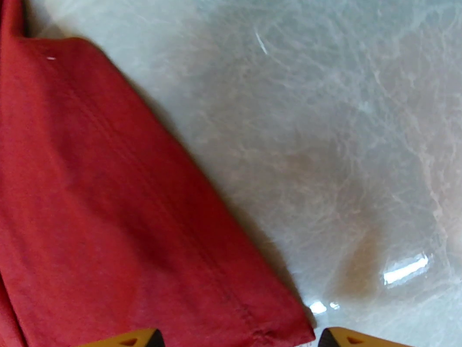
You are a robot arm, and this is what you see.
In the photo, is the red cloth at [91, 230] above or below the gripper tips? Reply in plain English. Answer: In the photo, the red cloth at [91, 230] is above the gripper tips.
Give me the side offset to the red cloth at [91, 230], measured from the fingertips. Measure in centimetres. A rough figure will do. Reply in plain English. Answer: I need to move sideways to line up with the red cloth at [91, 230], and the move is 7 centimetres to the left.
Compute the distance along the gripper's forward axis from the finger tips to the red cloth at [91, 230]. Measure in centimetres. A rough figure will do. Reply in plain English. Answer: For the fingertips to be even with the red cloth at [91, 230], the arm must advance 4 centimetres.
